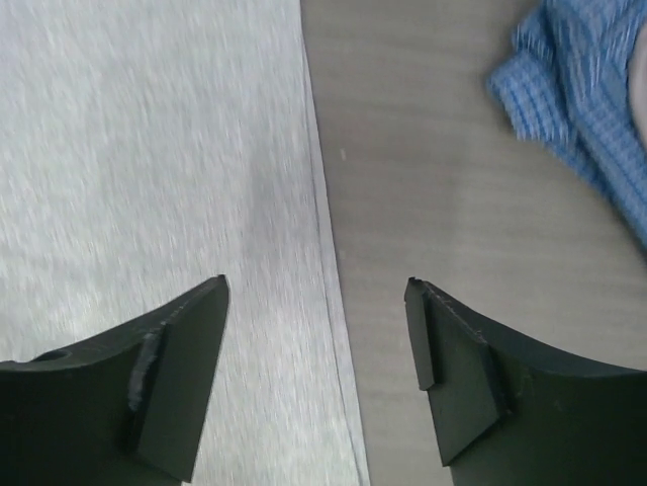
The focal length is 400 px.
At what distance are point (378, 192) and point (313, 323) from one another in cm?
9.4

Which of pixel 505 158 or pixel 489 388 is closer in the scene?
pixel 489 388

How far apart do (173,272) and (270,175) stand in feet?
0.292

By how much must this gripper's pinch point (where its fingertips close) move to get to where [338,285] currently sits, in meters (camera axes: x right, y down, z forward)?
(0.011, 0.009, 0.107)

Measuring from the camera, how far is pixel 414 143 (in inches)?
9.83

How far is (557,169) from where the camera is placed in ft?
0.824

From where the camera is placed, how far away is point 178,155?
0.820 ft

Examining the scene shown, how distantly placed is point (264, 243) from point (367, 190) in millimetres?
74

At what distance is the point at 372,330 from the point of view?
0.851ft

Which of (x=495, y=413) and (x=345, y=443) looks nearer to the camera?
(x=495, y=413)

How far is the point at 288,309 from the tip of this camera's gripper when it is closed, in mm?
113

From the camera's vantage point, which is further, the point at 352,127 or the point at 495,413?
the point at 352,127

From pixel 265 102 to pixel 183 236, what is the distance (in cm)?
9.9

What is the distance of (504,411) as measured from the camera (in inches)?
2.90

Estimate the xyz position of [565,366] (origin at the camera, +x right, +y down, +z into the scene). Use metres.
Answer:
(0.043, 0.022, 0.070)

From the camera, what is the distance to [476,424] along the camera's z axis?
3.43 inches

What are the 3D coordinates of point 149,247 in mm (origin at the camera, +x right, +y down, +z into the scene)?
(-114, 3, 255)

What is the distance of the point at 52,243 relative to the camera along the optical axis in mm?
255

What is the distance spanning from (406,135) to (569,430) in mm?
216

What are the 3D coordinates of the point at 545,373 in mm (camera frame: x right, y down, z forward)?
(35, 21, 62)

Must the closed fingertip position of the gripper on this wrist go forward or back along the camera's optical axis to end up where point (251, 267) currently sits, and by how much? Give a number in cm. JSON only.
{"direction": "forward", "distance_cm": 10.6}

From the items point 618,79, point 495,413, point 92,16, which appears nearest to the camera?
point 495,413

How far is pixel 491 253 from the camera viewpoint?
255 millimetres

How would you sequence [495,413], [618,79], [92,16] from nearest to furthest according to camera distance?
1. [495,413]
2. [618,79]
3. [92,16]

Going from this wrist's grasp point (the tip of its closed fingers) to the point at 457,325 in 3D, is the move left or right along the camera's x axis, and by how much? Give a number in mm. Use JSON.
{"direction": "right", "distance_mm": 36}

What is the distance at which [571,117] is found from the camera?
0.222 meters

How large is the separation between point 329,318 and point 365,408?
0.217ft
